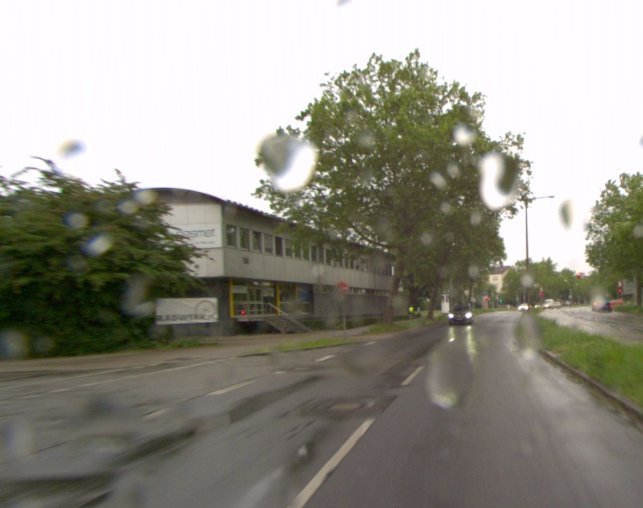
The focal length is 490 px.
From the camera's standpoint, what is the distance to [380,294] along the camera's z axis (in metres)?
62.4

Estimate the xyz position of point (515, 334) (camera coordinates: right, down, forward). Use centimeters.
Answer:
(988, 404, 2333)

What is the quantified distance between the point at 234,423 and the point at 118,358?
16278mm

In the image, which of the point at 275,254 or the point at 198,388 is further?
the point at 275,254

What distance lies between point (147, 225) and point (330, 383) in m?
18.3

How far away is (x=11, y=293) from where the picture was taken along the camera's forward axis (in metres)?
23.7

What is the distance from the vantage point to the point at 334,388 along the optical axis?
10.2m

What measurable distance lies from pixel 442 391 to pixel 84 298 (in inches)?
748

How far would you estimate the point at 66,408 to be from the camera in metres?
10.4

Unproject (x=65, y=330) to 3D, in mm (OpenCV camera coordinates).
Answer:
(-9942, 3347, 24166)

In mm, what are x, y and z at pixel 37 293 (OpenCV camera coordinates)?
(-10565, 1758, 23612)

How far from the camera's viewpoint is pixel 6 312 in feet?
78.6

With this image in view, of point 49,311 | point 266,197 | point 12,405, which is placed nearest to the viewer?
point 12,405

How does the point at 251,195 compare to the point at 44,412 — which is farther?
the point at 251,195

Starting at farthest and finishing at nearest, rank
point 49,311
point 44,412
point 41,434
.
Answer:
point 49,311 → point 44,412 → point 41,434

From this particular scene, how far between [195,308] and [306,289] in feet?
65.9

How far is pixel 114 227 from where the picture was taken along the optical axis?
989 inches

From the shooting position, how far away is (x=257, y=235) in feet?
129

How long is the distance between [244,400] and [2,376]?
1280 cm

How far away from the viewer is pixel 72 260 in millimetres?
23822

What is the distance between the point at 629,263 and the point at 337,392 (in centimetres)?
5681

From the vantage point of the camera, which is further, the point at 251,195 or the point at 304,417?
the point at 251,195

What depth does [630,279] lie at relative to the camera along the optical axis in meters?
64.5
